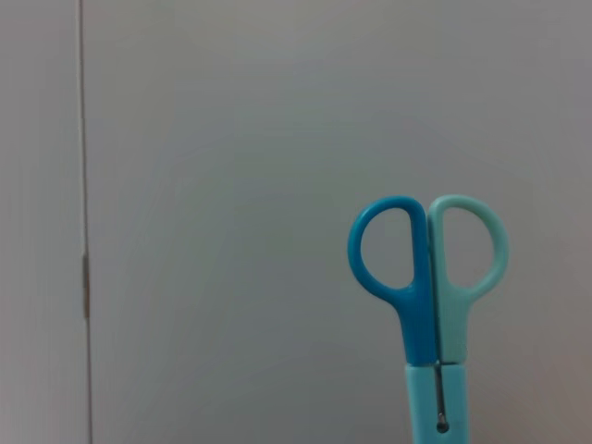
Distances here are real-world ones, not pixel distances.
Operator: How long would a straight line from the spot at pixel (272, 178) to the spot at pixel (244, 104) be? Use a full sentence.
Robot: The vector from the spot at pixel (272, 178) to the spot at pixel (244, 104) has a length of 47 mm.
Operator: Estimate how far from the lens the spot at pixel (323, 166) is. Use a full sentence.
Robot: Seen from the camera, the spot at pixel (323, 166) lies at a depth of 309 mm.
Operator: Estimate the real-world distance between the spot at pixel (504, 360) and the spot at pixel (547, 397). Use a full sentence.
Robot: distance from the spot at pixel (504, 360) to the spot at pixel (547, 397) is roughly 24 mm
